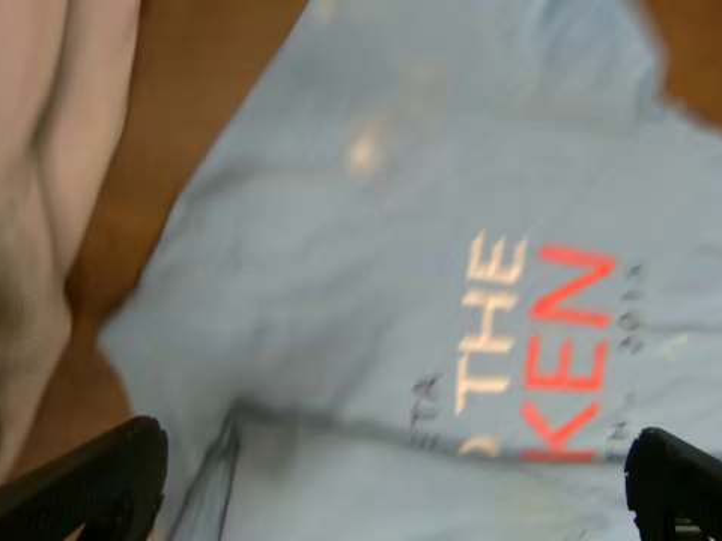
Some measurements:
point column 427, row 353 distance from lens ... 262 mm
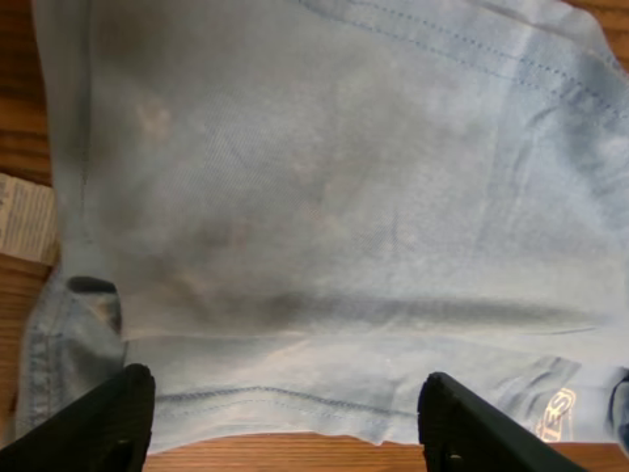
point column 423, row 172 distance from lens ... 148 mm
